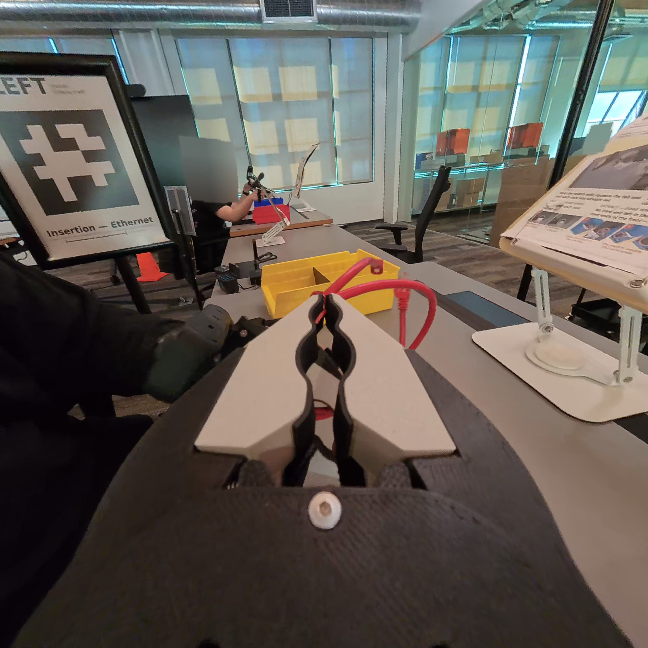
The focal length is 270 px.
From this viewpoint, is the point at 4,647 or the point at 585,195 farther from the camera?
the point at 585,195

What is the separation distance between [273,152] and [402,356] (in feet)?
18.054

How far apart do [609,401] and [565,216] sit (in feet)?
0.893

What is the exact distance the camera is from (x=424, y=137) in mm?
4822

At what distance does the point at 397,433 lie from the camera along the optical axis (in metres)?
0.068

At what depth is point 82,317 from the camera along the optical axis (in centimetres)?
38.3

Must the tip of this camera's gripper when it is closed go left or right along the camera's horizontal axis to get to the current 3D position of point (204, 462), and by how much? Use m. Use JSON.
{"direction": "left", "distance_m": 0.027}

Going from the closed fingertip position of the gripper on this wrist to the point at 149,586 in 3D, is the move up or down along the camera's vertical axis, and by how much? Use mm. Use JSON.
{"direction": "down", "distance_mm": 54}

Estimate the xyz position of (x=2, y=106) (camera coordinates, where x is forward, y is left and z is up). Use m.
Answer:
(0.423, 0.500, 0.338)

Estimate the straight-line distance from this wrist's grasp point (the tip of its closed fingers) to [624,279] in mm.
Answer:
341

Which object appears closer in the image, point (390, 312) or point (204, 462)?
point (204, 462)

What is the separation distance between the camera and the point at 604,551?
231 mm

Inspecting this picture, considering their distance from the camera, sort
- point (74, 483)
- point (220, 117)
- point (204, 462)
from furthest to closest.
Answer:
point (220, 117), point (74, 483), point (204, 462)

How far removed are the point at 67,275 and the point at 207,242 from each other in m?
3.006

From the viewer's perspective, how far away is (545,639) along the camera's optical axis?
3.7cm

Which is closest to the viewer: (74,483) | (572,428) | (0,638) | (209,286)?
(0,638)

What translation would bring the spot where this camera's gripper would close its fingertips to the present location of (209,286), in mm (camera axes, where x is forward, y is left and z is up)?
(2672, 1194, 380)

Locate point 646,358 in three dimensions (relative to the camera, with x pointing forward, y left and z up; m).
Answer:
(0.434, -0.514, -0.055)

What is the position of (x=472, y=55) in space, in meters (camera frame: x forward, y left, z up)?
(4.418, -2.416, 4.363)

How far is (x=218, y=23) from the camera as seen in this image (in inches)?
129.39

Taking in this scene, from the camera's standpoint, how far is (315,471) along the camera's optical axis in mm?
222

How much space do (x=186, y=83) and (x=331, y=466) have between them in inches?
220.31

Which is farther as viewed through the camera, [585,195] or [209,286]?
[209,286]

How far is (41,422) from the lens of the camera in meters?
0.323

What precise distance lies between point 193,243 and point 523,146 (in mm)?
5976

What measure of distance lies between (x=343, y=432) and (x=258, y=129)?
5.550 metres

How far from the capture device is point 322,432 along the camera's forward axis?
0.354 metres
